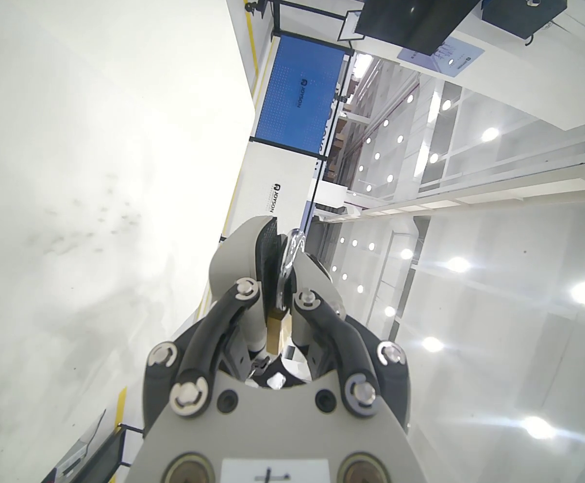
<question>What's the distance from my viewpoint to the point at <413, 294>? I need it in centimeters. Just the number.</question>
<answer>775</answer>
<question>Compute the depth of the point at <473, 379> in camera coordinates. I need it in centimeters. Just the number.</question>
<answer>539</answer>
<question>What distance separates the point at <473, 379> from the point at <446, 351>? I need it in centimeters. Just the number.</question>
<answer>92</answer>
<question>Order the point at <523, 155> and the point at <446, 351> by distance to the camera: which is closest?</question>
<answer>point at <523, 155></answer>
<question>Estimate how far from the lens the point at <71, 256> is. I need it in centimeters. Just the number.</question>
<answer>17</answer>
<question>I wonder if the point at <186, 5> is further away from the camera than the point at <358, 264>. Return a boolean.</question>
<answer>false</answer>
